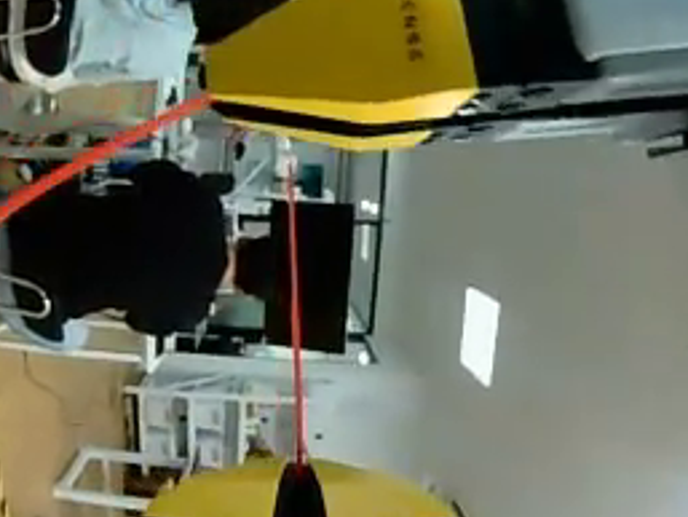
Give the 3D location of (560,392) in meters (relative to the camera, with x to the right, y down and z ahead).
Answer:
(1.121, 0.698, 2.713)

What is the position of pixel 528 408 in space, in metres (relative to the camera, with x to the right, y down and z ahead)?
(1.068, 0.869, 3.060)

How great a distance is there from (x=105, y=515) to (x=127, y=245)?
318.4 centimetres

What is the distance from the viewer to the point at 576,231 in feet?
8.79

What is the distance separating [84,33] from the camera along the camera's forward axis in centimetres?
116.1

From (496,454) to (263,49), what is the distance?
3.69 metres

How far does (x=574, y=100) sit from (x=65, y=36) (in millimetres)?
1338

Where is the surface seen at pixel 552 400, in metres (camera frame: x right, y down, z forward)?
(1.108, 0.758, 2.787)

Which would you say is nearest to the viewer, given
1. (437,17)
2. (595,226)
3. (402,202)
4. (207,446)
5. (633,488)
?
(437,17)

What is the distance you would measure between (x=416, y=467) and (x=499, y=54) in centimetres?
535.3

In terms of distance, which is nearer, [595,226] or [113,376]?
[595,226]

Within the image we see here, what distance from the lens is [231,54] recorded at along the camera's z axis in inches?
3.84

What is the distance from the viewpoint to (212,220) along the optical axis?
1.53m

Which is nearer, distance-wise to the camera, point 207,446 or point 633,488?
point 633,488

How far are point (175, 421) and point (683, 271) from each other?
403.6 centimetres

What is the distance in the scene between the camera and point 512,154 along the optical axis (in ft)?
11.49

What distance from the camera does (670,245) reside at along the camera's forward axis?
6.374ft

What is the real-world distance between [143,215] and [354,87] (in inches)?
57.08

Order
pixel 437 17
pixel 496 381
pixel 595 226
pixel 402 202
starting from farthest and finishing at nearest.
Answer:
pixel 402 202, pixel 496 381, pixel 595 226, pixel 437 17

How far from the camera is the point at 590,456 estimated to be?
2.35m

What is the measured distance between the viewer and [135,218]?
1.43 m

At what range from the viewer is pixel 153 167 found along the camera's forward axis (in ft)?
5.07

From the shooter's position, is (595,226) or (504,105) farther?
(595,226)
